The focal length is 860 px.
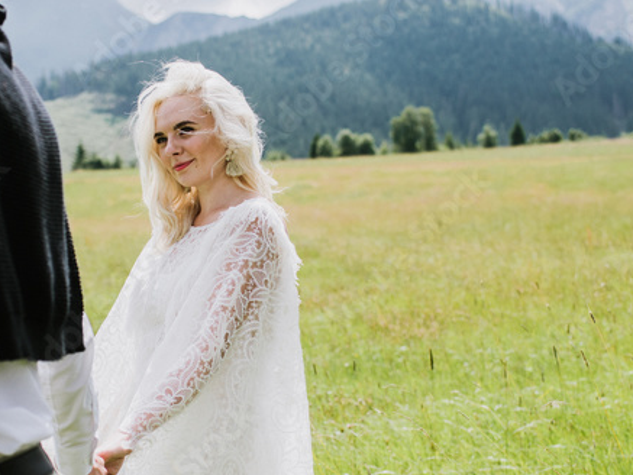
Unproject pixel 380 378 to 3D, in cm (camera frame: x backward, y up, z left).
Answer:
(-714, -118, -52)

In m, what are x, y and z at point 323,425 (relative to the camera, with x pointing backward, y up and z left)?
(-5.81, -1.28, -0.04)

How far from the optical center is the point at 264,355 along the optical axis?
2.88m

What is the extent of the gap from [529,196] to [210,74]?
26.8m

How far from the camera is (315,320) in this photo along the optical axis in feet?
32.7

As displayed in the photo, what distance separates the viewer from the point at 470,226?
2023 centimetres

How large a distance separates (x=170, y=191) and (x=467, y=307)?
22.8 ft

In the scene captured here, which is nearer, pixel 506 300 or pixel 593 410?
pixel 593 410

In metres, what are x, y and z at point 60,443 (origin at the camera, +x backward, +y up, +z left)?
(-1.95, -0.48, 0.60)

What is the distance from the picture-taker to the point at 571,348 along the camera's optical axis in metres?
7.23

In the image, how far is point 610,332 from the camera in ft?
26.3

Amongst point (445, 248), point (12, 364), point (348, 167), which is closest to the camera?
point (12, 364)

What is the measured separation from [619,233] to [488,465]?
43.8ft

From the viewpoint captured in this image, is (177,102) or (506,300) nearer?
(177,102)

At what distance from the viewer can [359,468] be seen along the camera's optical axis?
4.85 meters

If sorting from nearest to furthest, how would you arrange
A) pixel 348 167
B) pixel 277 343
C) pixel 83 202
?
1. pixel 277 343
2. pixel 83 202
3. pixel 348 167

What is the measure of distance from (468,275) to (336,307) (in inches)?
98.2

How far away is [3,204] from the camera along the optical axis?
5.00ft

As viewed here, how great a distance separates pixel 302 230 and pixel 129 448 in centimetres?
1998

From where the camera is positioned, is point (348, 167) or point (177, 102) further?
point (348, 167)

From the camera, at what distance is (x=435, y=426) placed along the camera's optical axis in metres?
5.44

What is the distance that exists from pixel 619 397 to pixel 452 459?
1.43m

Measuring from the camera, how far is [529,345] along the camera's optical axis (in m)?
7.77
